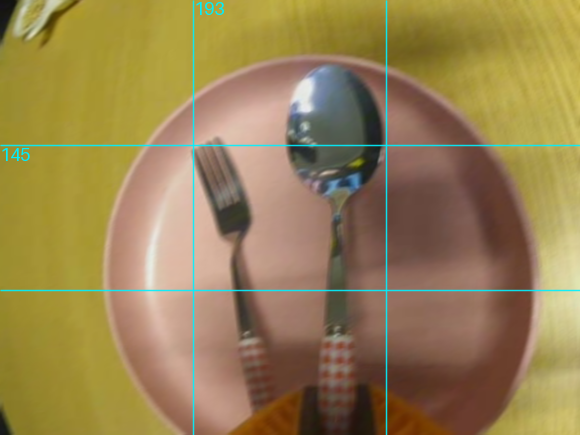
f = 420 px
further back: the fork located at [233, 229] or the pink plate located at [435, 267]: The fork
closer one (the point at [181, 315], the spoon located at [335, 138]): The spoon located at [335, 138]
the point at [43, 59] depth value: 14.6 inches
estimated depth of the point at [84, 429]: 11.3 inches
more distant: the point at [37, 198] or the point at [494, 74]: The point at [37, 198]
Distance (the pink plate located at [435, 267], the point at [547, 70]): 4.6 inches
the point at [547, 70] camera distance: 6.1 inches
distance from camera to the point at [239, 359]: 7.9 inches
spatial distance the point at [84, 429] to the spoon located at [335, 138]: 13.1 inches
